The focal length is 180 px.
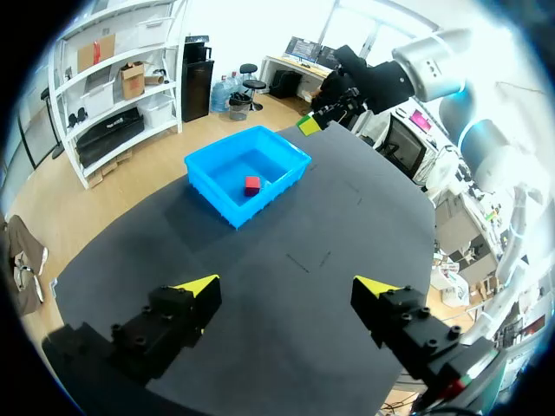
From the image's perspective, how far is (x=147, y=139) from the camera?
1.326 metres

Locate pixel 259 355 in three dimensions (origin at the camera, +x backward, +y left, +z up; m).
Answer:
(-0.212, 0.040, -0.218)

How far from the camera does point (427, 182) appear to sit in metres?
1.022

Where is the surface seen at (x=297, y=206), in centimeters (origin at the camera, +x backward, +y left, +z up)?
(-40.4, -2.6, 1.2)

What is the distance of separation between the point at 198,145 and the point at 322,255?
1.575 m

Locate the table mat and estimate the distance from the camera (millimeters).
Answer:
(286, 224), 368 millimeters

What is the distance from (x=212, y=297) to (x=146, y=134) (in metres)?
1.786

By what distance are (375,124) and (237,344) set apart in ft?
10.048

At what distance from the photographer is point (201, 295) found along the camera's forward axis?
80 mm

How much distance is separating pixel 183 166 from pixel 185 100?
0.796 m

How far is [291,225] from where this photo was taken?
371 millimetres

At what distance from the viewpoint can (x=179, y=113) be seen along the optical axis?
4.401 ft

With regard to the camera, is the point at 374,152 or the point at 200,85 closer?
the point at 374,152

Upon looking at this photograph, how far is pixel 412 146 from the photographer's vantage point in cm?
107.9

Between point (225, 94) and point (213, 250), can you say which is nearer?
point (213, 250)

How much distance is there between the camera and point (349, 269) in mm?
348

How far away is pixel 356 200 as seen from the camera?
0.478 m

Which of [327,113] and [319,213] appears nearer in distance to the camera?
[327,113]
